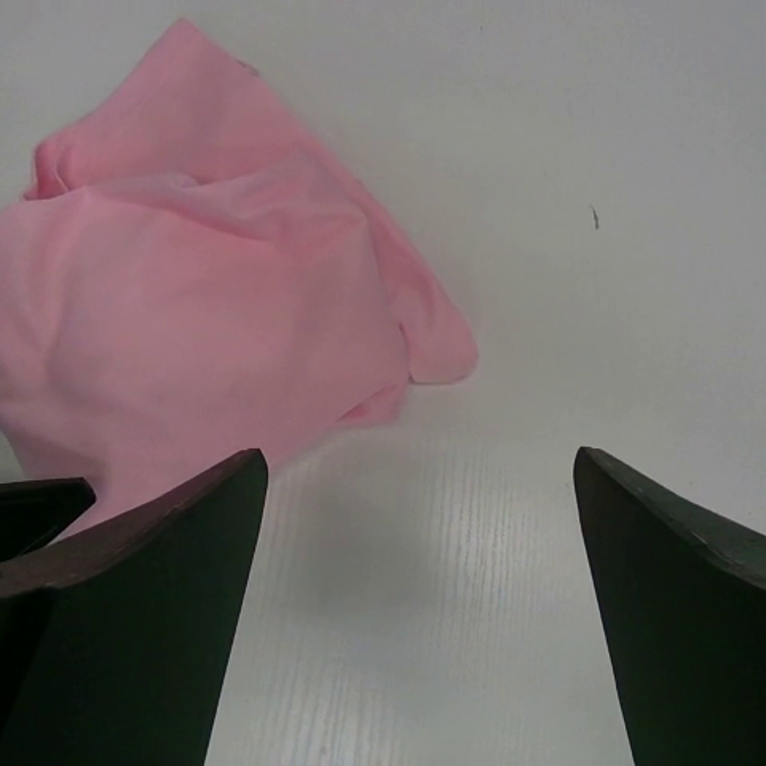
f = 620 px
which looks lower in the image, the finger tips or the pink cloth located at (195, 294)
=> In the image, the finger tips appear lower than the pink cloth located at (195, 294).
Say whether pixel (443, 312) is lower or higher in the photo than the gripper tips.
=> In the photo, pixel (443, 312) appears higher than the gripper tips.
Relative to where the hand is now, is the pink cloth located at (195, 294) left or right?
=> Relative to the gripper, the pink cloth located at (195, 294) is on the left.
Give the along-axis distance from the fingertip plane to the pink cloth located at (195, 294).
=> In the gripper's forward direction, the gap from the tips to the pink cloth located at (195, 294) measures 12.8 cm.
